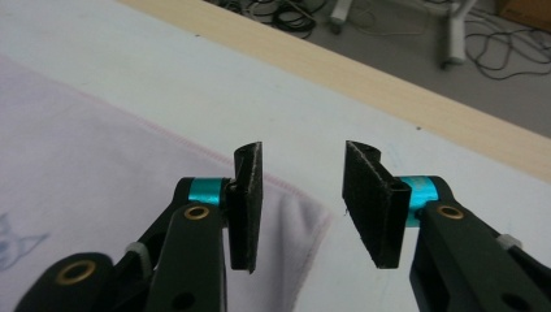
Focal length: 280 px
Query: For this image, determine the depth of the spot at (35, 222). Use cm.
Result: 15 centimeters
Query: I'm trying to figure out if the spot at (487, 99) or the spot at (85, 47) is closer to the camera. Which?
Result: The spot at (85, 47)
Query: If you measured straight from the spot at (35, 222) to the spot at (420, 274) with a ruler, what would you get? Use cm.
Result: 18 centimeters
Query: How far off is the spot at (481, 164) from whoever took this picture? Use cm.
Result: 21 centimeters
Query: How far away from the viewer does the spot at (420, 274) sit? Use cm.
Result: 7 centimeters
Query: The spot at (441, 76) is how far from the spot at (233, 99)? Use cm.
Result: 140 centimeters
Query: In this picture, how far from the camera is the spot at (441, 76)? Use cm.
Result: 131 centimeters
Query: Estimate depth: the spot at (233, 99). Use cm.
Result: 21 centimeters
